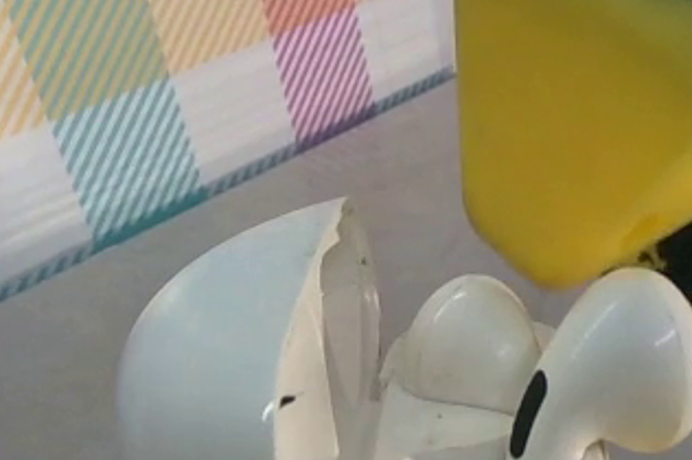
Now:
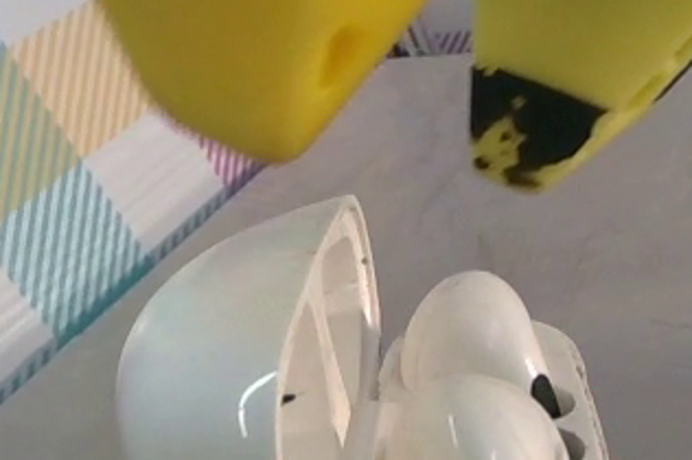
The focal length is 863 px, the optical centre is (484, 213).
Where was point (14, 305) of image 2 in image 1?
[63, 197]
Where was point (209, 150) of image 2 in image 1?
[292, 101]
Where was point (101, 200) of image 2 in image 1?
[176, 120]
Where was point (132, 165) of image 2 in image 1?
[215, 94]
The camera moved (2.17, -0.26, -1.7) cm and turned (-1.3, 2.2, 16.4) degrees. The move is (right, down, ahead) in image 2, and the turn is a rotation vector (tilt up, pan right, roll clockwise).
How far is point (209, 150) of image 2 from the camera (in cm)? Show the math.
Match in image 1: (292, 101)
Lens distortion: small
Corrected for the turn = (292, 101) rotated by (1.3, -2.2, -16.4) degrees = (230, 144)
Parallax in x = 230 − 209 = 21 px
Pixels from centre = 230 − 484 = -254 px
Depth = (focal length × move right − pixels from centre × move ahead) / parallax = (863 × 2.17 − (-254) × (-1.7)) / 21 = (1872.71 − 431.8) / 21 = 1440.91 / 21 = 68.6 cm
